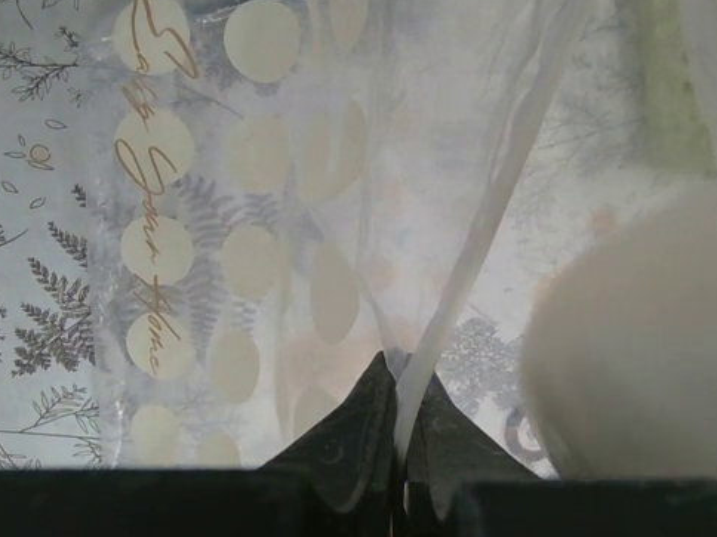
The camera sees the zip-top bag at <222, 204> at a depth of 30.1 centimeters.
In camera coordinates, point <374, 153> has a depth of 32.0 centimeters.
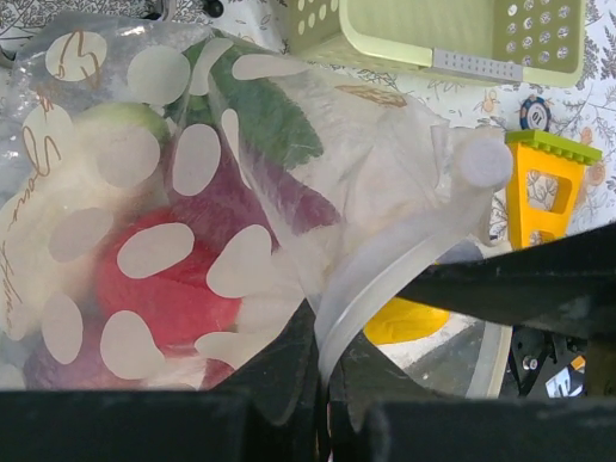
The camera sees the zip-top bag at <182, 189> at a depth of 22.5 centimeters.
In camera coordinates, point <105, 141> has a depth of 25.5 centimeters.
